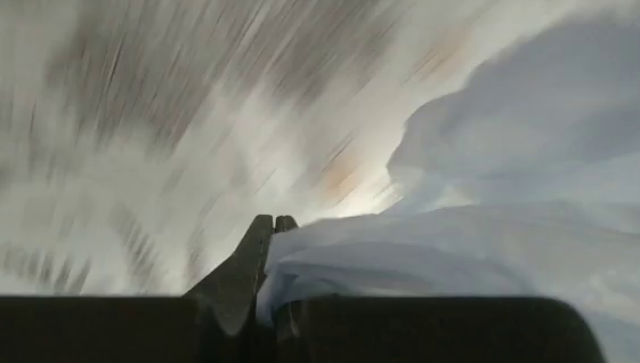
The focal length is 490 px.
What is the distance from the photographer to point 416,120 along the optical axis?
208 mm

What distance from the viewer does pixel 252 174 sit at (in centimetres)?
18.8

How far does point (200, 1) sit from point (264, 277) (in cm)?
11.4

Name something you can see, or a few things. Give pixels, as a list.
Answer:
- film [528,257]

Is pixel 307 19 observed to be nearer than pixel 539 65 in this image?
Yes

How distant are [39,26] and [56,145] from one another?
3.9 centimetres

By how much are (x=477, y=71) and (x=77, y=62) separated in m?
0.16

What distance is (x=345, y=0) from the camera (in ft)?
0.61

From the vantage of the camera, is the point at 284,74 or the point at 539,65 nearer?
the point at 284,74

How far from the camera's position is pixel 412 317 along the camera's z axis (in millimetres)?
35

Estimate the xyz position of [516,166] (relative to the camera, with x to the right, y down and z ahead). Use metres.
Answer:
(0.086, -0.007, 0.222)

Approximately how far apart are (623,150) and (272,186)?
0.526 ft

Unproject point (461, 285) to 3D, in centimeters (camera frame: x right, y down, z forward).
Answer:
(5.4, 4.0, 19.4)

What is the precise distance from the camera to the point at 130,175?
0.561ft

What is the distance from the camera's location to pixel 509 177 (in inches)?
8.75

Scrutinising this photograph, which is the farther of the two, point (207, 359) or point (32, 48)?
point (32, 48)

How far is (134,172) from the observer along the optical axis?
171mm

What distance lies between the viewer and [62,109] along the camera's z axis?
0.517 ft
